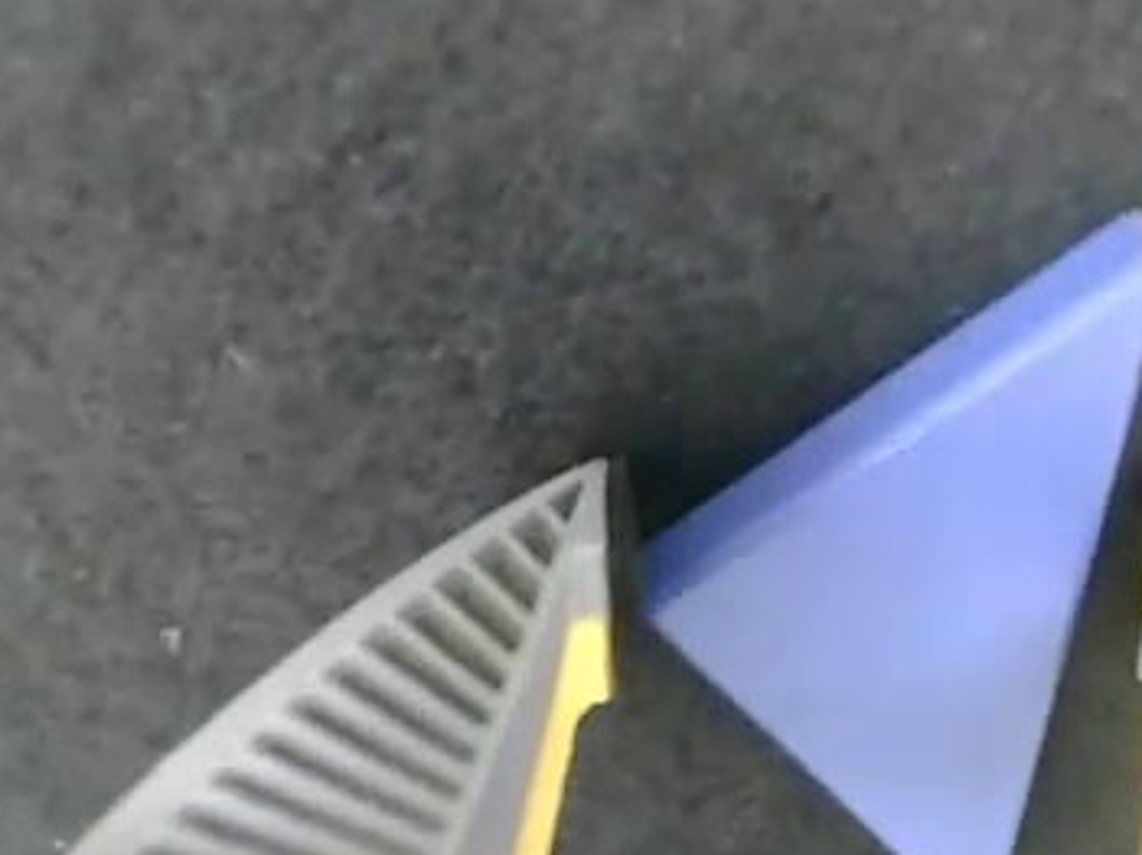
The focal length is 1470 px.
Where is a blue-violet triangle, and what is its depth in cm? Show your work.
Position in the image: (915, 608)
Endpoints: (736, 480), (1085, 578)
Span in pixels = √((1085 − 736)² + (578 − 480)²) = 362 px
Physical span ≈ 2.8 cm
Distance from the camera = focal length × physical span ÷ span in pixels = 1470 × 2.8 ÷ 362 = 11.4 cm
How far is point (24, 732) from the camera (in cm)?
13.0
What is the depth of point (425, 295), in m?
0.11
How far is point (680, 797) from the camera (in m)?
0.13
